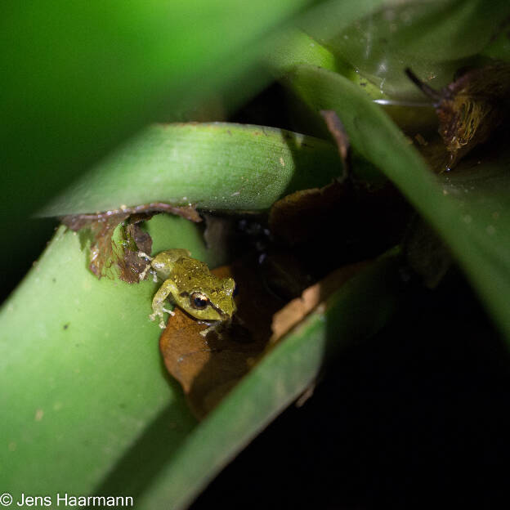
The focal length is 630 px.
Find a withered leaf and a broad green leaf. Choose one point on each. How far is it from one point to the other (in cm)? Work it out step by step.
Withered leaf: at (223, 349), depth: about 15.0 cm
Broad green leaf: at (203, 169), depth: about 13.2 cm
Gap in the image plane: about 4.0 cm
Depth gap = 15.0 - 13.2 = 1.8 cm
Distance = sqrt(gap in the image plane^2 + depth gap^2) = sqrt(4.0^2 + 1.8^2) = 4.4 cm
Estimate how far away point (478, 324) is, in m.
0.17
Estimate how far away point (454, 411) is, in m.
0.18
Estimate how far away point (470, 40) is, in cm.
14.0
